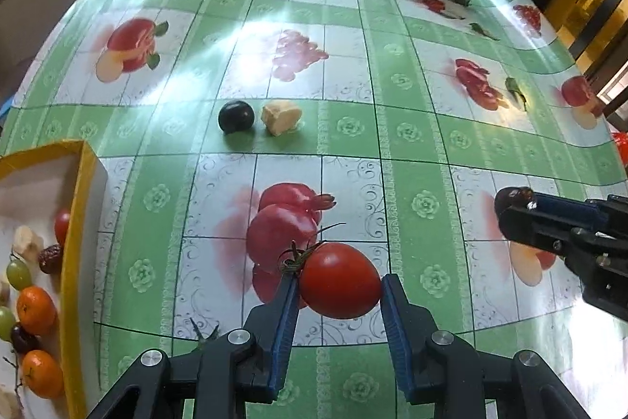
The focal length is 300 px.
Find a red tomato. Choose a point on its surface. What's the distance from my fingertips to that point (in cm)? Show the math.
Where the fingertips would meet: pixel (338, 289), depth ≈ 13.1 cm
Red tomato: pixel (338, 279), depth ≈ 10.9 cm
Forward = object depth − fingertip depth = 10.9 − 13.1 = -2.2 cm
Right of the fingertips ≈ 0.0 cm
Down from the fingertips ≈ -1.0 cm
Straight-line distance = √(forward² + right² + down²) = √((-2.2)² + 0.0² + (-1.0)²) = 2.4 cm
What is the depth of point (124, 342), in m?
0.146
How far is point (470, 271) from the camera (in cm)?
20.4
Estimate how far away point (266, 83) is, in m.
0.249
